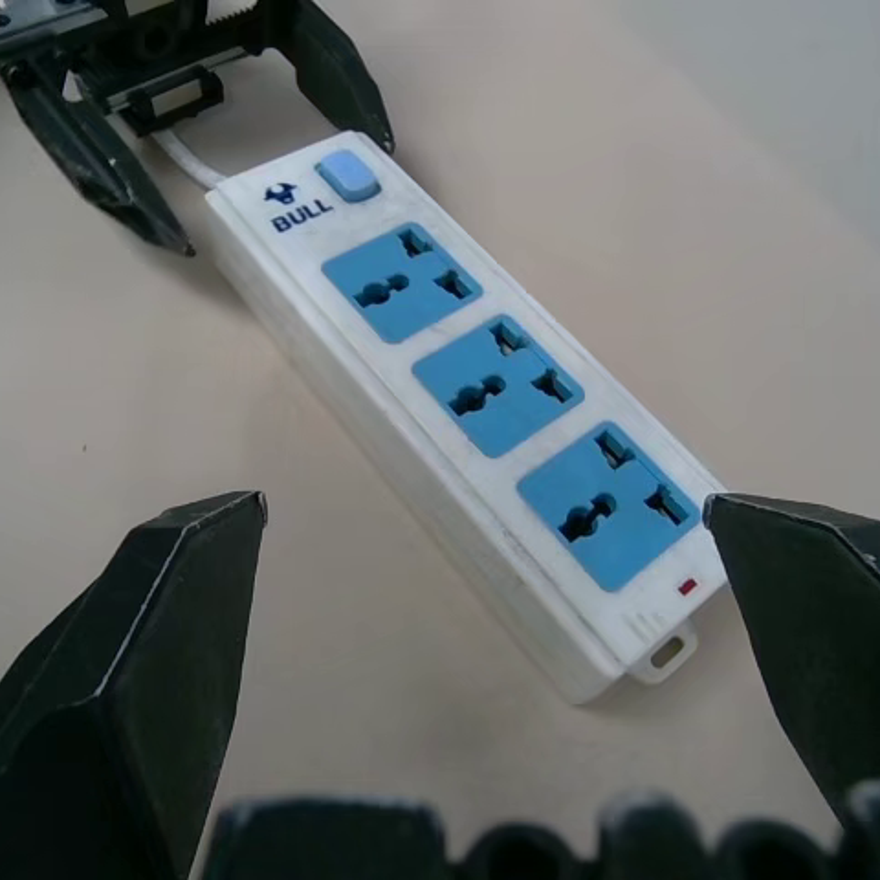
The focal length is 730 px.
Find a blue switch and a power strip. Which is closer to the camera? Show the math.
Blue switch: pixel (354, 182), depth ≈ 21.7 cm
Power strip: pixel (558, 494), depth ≈ 17.7 cm
Depths: 17.7 < 21.7
Answer: power strip
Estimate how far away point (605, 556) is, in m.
0.170
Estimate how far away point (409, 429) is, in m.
0.182
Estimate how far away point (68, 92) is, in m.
0.226
